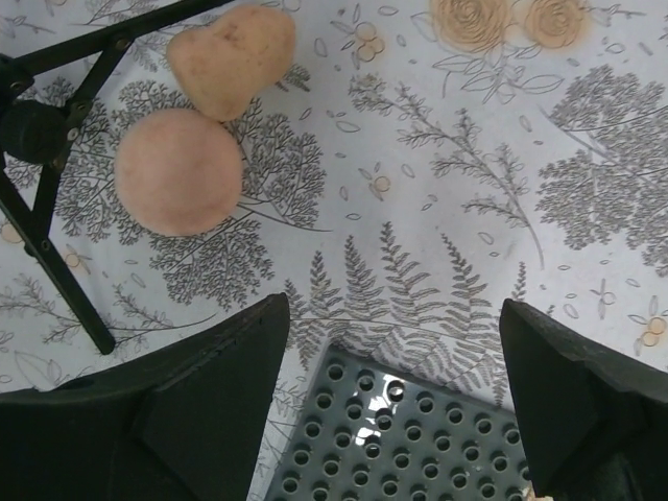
**can u tell if the black mini tripod located at (x=28, y=129) is left or right of gripper**
Left.

**If the hand keeps moving straight where it points, how far until the fingertips are level with the black mini tripod located at (x=28, y=129), in cm?**
About 4.8 centimetres.

